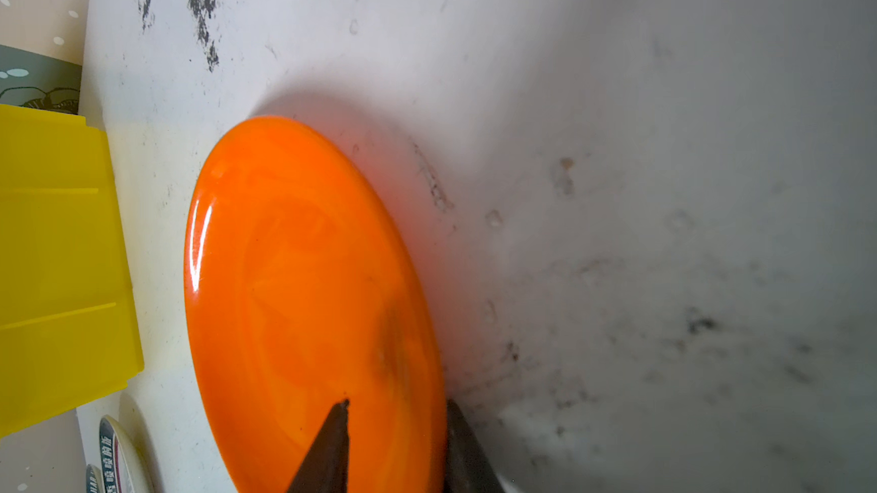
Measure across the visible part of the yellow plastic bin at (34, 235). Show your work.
Real size: about 22.7 cm
Edges: (21, 107), (56, 414)
Size in pixels = sqrt((56 - 21)^2 + (414 - 107)^2) = 309 px
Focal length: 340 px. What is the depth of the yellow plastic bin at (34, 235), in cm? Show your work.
Distance from the camera = focal length * real size / size in pixels = 340 * 22.7 / 309 = 25.0 cm
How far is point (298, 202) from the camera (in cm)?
11.8
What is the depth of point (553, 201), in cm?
7.4
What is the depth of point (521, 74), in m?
0.076
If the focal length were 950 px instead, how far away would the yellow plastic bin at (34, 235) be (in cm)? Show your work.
Distance from the camera = focal length * real size / size in pixels = 950 * 22.7 / 309 = 69.8 cm
